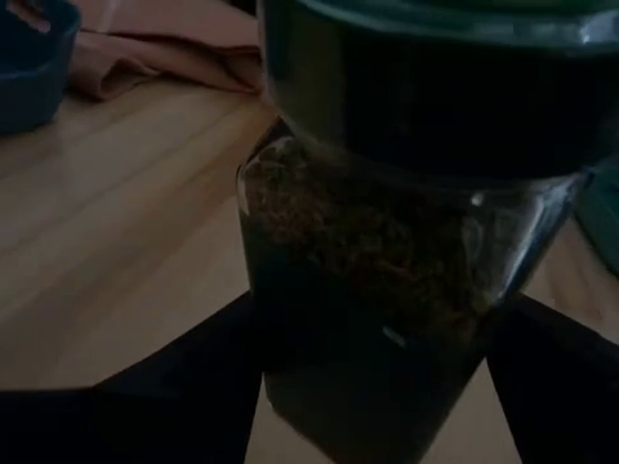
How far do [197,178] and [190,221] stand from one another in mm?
41

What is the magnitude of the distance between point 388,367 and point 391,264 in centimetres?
2.0

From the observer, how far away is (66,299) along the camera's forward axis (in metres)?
0.18

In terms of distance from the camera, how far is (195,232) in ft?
0.76

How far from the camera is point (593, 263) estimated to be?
40.4cm

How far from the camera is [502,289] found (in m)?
0.06

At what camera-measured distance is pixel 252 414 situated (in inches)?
3.49

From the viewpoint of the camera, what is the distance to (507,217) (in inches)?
2.30

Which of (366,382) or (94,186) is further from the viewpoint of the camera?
(94,186)

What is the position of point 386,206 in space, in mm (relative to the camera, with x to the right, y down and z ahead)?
(11, -4, 60)

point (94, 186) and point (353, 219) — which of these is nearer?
point (353, 219)

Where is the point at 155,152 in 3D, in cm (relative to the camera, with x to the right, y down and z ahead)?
(-9.7, -5.0, 26.9)

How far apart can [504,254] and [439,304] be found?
12mm

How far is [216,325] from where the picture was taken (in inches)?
3.17

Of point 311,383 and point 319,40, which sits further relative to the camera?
point 311,383

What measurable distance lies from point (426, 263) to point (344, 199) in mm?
15

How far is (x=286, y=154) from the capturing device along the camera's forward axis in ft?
0.22
